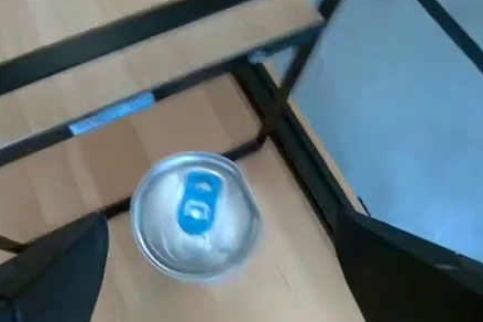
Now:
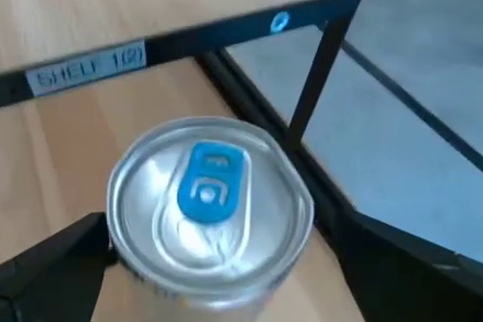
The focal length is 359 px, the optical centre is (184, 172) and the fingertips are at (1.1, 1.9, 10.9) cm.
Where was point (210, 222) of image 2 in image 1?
[198, 232]
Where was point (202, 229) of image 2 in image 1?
[193, 238]
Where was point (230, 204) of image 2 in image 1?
[211, 218]
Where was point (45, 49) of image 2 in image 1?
[80, 105]
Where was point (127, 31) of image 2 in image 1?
[138, 84]
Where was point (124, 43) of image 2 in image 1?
[136, 94]
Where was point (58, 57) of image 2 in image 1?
[89, 112]
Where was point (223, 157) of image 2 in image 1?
[207, 182]
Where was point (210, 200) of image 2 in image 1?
[198, 217]
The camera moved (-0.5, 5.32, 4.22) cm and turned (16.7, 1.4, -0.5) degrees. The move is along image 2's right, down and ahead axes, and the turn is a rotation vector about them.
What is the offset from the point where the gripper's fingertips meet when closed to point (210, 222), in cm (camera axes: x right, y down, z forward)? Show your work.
Same point in image 1: (198, 232)
Lens distortion: small
Corrected for the turn = (198, 232) rotated by (-16.7, -1.4, 0.5) degrees = (189, 349)
Disparity in y = 349 − 222 = 127 px
Pixels from centre = 349 − 172 = 177 px
Depth = (focal length × move down − pixels from centre × move ahead) / disparity = (359 × 5.32 − 177 × 4.22) / 127 = (1909.88 − 746.94) / 127 = 1162.94 / 127 = 9.2 cm
Right of the camera = (x − centre x) × depth / focal length = (210 − 184) × 9.2 / 359 = 0.7 cm
Down from the camera = (y − centre y) × depth / focal length = (222 − 172) × 9.2 / 359 = 1.3 cm
From the fingertips = (right, down, depth) − fingertips = (0.7, 1.3, 9.2) − (1.1, 1.9, 10.9) = (-0.4, -0.6, -1.7) cm
If I closed now, would that point be between the fingertips? maybe
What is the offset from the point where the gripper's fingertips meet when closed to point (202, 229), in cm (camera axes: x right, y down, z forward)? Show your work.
Same point in image 1: (193, 238)
Lens distortion: small
Corrected for the turn = (193, 238) rotated by (-16.7, -1.4, 0.5) degrees = (184, 356)
Disparity in y = 356 − 229 = 127 px
Pixels from centre = 356 − 172 = 184 px
Depth = (focal length × move down − pixels from centre × move ahead) / disparity = (359 × 5.32 − 184 × 4.22) / 127 = (1909.88 − 776.48) / 127 = 1133.4 / 127 = 8.9 cm
Right of the camera = (x − centre x) × depth / focal length = (202 − 184) × 8.9 / 359 = 0.4 cm
Down from the camera = (y − centre y) × depth / focal length = (229 − 172) × 8.9 / 359 = 1.4 cm
From the fingertips = (right, down, depth) − fingertips = (0.4, 1.4, 8.9) − (1.1, 1.9, 10.9) = (-0.7, -0.5, -2.0) cm
If I closed now, would that point be between the fingertips? maybe
